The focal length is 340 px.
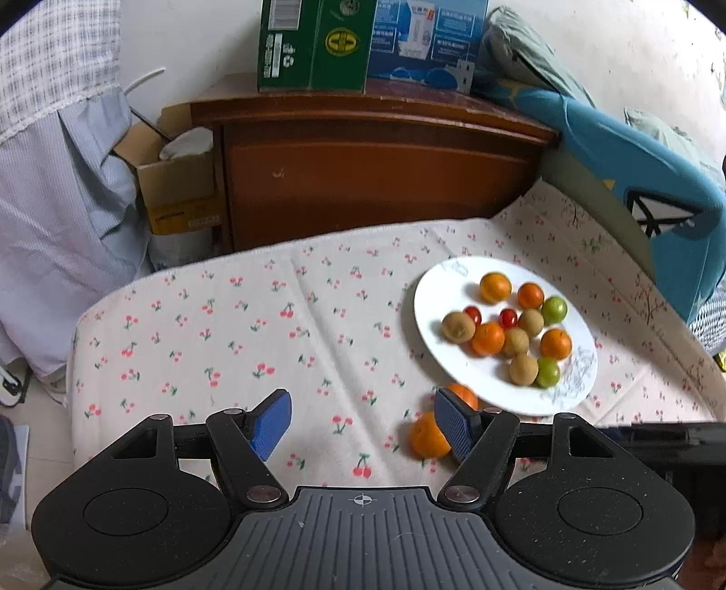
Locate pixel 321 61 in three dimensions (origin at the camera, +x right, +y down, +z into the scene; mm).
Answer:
(-42, -254, 270)

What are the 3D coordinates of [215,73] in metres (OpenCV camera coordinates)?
(-0.319, -0.515, 0.541)

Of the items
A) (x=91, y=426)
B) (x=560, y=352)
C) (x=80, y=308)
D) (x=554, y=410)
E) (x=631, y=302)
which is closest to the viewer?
(x=91, y=426)

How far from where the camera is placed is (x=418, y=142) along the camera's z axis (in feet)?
1.231

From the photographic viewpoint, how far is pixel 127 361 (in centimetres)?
23.7

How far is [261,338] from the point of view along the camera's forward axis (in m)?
0.278

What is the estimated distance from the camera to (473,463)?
0.230 ft

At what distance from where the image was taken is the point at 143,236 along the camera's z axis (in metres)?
0.484

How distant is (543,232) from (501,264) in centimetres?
11.6

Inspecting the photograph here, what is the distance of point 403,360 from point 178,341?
195 millimetres

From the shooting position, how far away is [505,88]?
0.479m

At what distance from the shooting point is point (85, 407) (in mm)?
197

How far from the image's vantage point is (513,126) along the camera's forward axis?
0.367m

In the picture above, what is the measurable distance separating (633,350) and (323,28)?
50.4cm

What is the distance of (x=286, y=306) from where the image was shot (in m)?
0.307

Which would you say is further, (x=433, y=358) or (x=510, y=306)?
(x=510, y=306)

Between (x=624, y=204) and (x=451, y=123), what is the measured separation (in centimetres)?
24.2

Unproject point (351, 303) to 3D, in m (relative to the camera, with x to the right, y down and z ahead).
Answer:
(-0.012, -0.009, 0.319)

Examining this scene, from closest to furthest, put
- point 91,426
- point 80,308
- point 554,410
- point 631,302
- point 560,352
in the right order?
point 91,426 → point 554,410 → point 560,352 → point 631,302 → point 80,308

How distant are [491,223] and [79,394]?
0.538m

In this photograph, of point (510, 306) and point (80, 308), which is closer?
point (510, 306)

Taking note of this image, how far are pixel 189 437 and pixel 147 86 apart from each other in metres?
0.794

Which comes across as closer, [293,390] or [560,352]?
[293,390]
